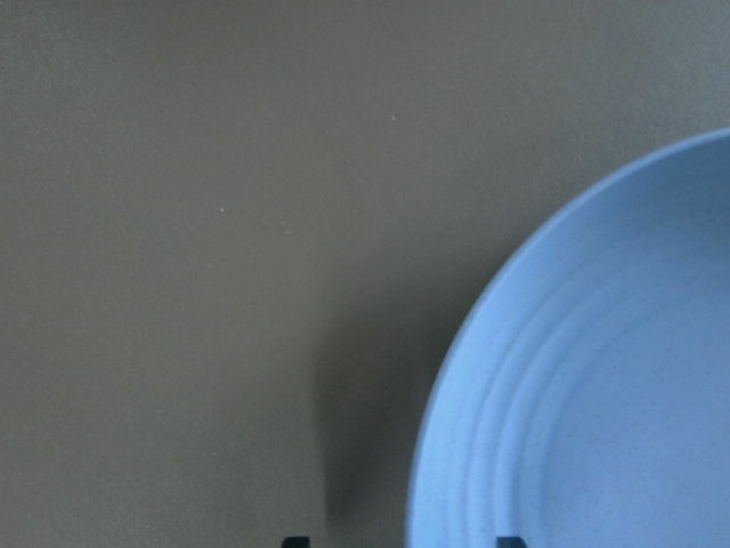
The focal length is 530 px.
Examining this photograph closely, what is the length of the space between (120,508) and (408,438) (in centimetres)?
9.2

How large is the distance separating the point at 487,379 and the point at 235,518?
89mm

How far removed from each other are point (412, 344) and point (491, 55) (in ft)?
0.32

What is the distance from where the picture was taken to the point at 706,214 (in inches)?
6.33

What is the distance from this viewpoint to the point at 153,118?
0.554ft

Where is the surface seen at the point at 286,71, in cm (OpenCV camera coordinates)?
(-2.5, -6.6, 17.0)

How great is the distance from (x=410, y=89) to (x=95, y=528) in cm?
17.0

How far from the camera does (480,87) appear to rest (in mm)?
172

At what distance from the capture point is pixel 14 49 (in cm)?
16.9

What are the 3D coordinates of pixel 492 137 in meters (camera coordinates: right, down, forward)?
(0.041, -0.045, 0.171)

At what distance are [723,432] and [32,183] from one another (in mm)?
231

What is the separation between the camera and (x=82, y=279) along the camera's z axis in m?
0.17

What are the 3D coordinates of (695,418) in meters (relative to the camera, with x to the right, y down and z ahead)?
(0.103, 0.044, 0.165)

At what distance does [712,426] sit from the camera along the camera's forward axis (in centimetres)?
16.5

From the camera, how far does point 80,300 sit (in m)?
0.17

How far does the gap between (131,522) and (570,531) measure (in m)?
0.14

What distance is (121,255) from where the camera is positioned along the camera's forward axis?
16.7 centimetres

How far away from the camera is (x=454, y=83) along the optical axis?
171 millimetres
